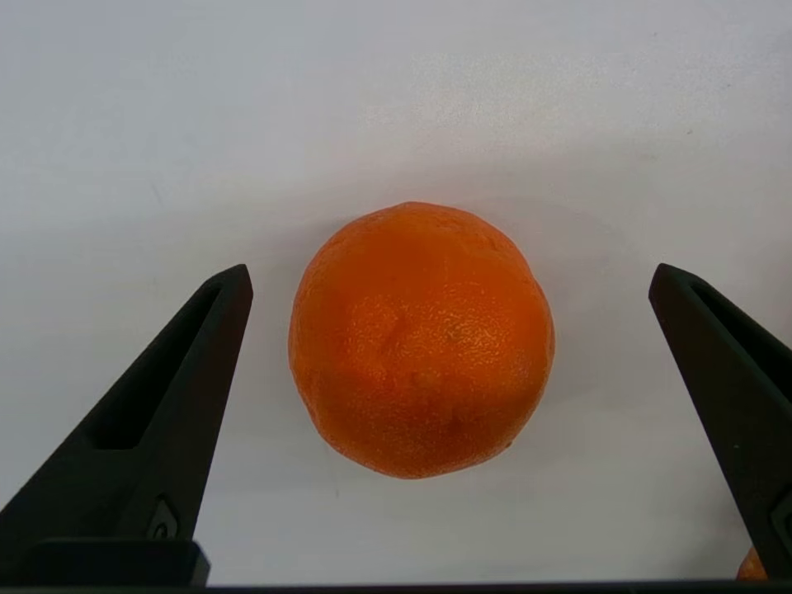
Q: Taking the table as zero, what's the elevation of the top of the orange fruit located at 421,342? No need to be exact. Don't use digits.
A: Seven centimetres
